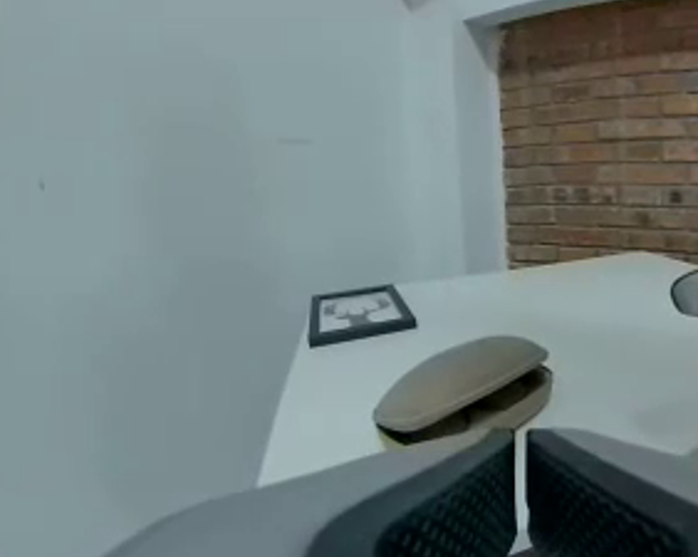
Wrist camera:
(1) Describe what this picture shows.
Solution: A gripper with dark textured fingers is over a white tabletop holding a partly open tan case and a small framed picture, with a pale wall on the left and a brick wall behind.
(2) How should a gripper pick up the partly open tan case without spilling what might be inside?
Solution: Close the lid gently first, then grip it softly across its narrow sides and keep it level while lifting.
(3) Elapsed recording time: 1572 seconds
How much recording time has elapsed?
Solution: The elapsed recording time is 1572 seconds.
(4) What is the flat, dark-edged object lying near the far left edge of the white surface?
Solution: It is a picture frame with a dark border.
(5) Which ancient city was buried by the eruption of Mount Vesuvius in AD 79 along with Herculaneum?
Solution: Pompeii was buried by that eruption.
(6) Please tell me the depth of the surface at <347, 488> as seen from the camera.
Solution: Looks like 8.1 cm.
(7) Find the distance between the case at <461, 384> and the camera.
Solution: Around 28.1 cm.
